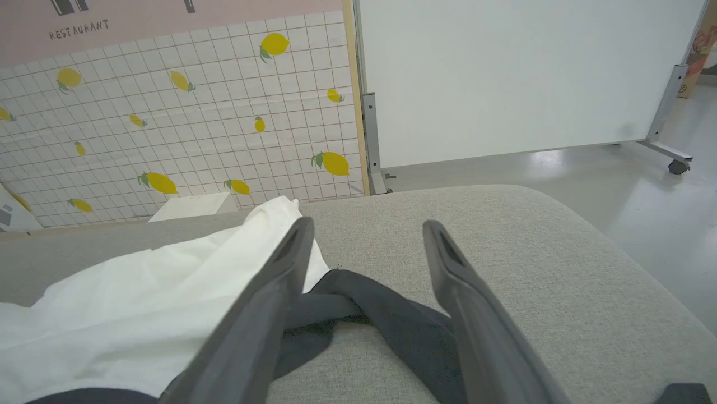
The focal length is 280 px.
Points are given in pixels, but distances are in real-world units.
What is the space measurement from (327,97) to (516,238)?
24.61 inches

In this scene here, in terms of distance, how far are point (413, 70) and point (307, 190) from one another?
1.744 ft

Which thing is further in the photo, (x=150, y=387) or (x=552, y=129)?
(x=552, y=129)

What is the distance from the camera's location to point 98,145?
0.828 m

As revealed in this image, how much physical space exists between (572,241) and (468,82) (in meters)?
0.774

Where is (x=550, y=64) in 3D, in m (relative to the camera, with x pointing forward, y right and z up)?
(0.902, 0.648, 0.458)

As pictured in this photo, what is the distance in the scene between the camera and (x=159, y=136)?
82.0 centimetres

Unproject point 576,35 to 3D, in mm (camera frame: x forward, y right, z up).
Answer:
(857, 708, 533)

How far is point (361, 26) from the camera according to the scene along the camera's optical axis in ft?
2.692

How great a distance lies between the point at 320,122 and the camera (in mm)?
812

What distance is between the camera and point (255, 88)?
0.756 m

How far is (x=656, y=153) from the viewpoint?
1018mm

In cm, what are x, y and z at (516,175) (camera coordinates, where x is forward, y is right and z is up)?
(108.7, 63.3, 10.0)

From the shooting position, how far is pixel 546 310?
238 millimetres

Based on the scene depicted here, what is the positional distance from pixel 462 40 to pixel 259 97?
0.654 metres

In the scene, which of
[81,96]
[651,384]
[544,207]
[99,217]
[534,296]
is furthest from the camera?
[99,217]

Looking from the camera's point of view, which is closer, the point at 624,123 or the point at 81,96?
the point at 81,96

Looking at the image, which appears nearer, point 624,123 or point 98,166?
point 98,166

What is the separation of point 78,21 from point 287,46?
1.736 ft

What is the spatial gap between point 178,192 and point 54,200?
0.470 metres

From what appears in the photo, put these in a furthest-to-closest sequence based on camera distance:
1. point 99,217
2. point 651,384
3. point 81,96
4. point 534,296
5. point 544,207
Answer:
point 99,217 > point 81,96 > point 544,207 > point 534,296 > point 651,384

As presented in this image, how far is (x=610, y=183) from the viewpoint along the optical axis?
3.119ft

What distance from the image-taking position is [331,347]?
8.65 inches
